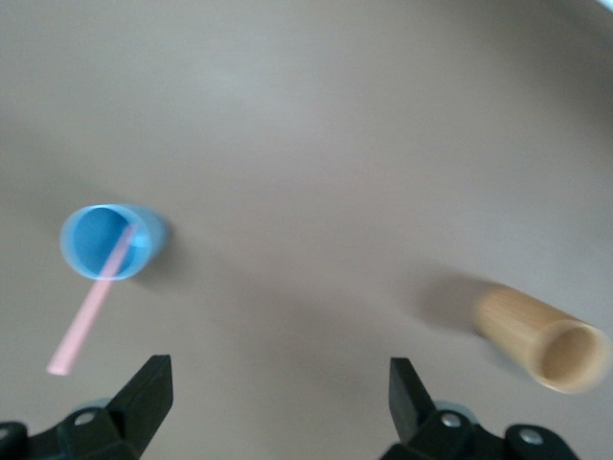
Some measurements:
Where does the blue cup seen at 90,234 sit relative to the end effector, in its frame, along all three axes in cm?
=> 23.3 cm to the left, 2.7 cm up and 25.7 cm forward
how far is the tan cup seen at 562,350 away from the gripper tips
Use cm.
=> 42.7 cm
